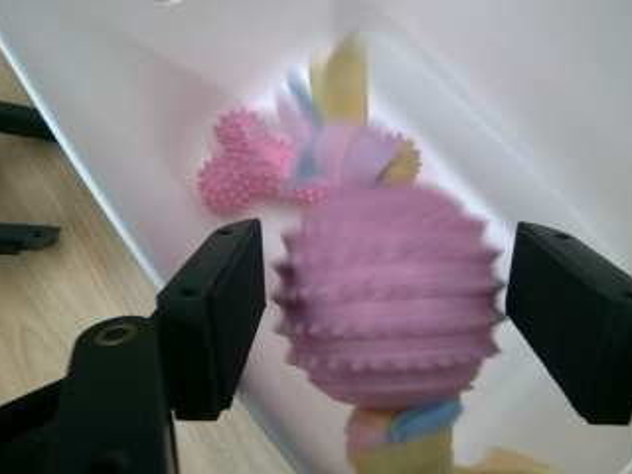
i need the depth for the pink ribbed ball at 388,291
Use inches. 3.0 inches.
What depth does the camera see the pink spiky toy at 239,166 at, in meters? 0.237 meters.
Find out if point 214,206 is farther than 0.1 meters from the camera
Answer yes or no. Yes.
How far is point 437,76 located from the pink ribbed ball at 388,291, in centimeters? 21.9 centimeters.
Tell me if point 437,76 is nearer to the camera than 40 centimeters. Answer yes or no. Yes.
